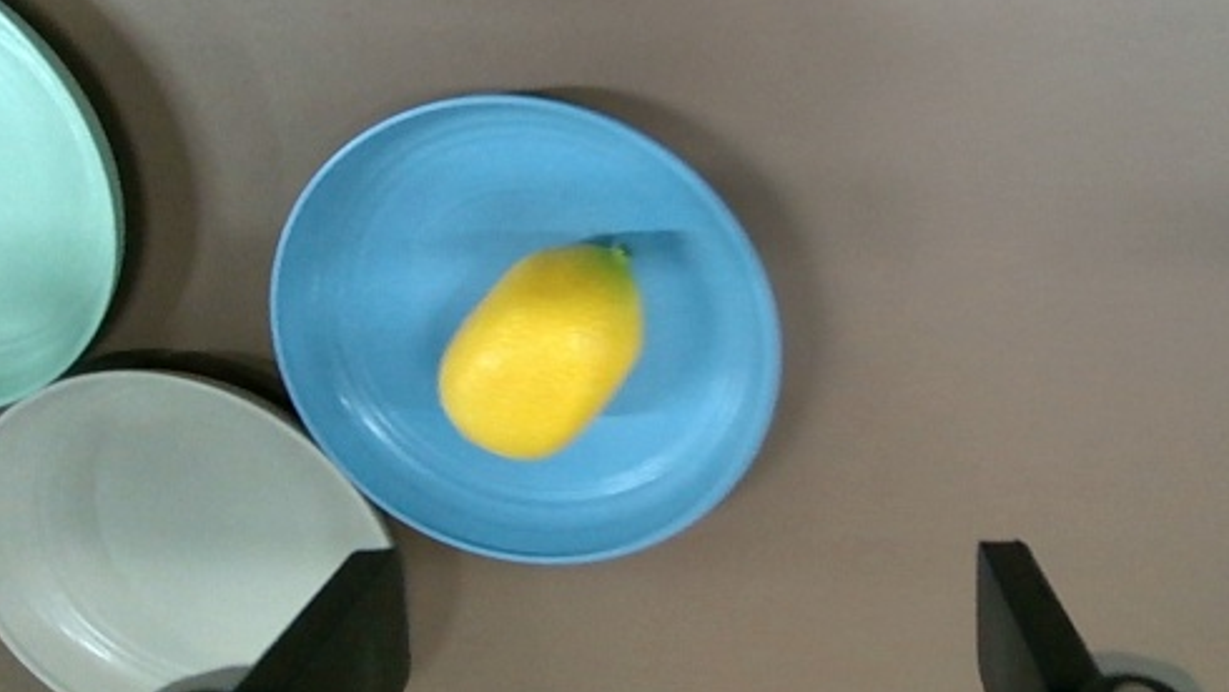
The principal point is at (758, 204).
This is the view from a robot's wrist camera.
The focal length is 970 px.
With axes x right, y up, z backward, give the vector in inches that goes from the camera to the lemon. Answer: (-2.9, -2.0, -13.0)
